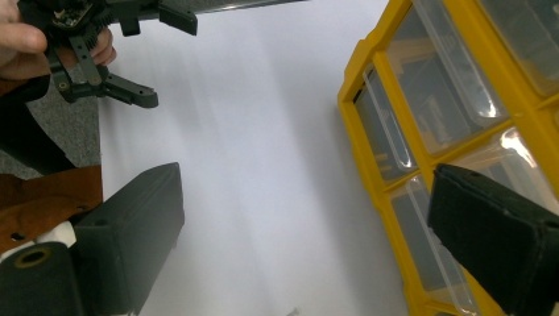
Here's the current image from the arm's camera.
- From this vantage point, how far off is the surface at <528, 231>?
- 0.061 metres
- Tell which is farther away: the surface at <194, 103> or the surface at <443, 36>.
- the surface at <194, 103>
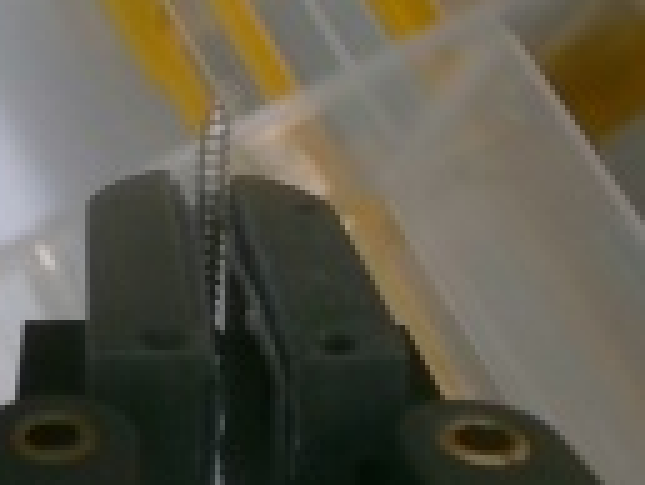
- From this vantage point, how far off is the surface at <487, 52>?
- 0.149 metres
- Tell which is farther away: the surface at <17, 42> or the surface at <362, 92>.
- the surface at <17, 42>
